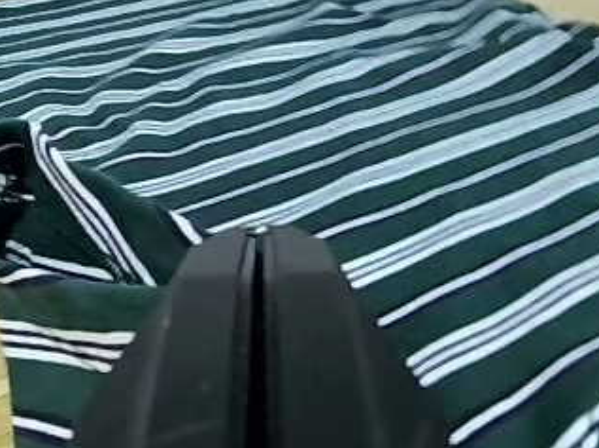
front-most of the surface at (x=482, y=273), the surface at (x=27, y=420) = surface at (x=27, y=420)
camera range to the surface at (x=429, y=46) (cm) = 28
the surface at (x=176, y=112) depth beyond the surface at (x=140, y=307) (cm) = 8
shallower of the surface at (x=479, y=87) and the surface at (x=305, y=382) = surface at (x=305, y=382)
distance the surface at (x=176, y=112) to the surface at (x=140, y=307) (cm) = 11
